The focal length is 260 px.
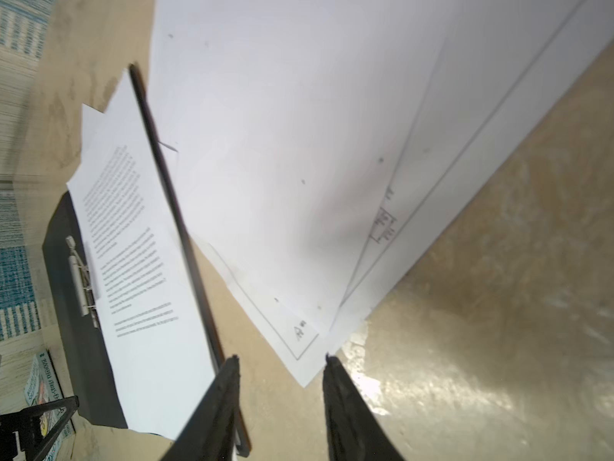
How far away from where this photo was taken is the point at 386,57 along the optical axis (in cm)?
11.0

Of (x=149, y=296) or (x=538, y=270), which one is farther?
(x=149, y=296)

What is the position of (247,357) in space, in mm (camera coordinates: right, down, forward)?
(-42, 82, 177)

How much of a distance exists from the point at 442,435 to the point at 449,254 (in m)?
0.07

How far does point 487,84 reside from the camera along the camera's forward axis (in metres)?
0.10

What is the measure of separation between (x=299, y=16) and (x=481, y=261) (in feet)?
0.43

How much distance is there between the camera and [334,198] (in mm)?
130

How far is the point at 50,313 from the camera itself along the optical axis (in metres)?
0.48

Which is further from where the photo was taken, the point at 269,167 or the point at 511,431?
the point at 269,167

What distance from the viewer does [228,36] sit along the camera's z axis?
15.2 cm

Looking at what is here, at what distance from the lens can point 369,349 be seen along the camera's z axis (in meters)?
0.13

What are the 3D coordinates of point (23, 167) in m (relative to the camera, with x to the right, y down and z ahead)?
(-0.598, -0.124, 0.488)

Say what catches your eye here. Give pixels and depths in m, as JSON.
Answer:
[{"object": "colourful paperback book", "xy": [45, 382], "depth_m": 0.498}]

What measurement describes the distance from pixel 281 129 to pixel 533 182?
106 mm

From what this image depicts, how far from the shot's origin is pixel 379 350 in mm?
127

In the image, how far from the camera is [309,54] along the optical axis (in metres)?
0.13

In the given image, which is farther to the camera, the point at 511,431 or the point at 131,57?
the point at 131,57

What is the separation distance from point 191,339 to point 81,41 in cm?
33.2
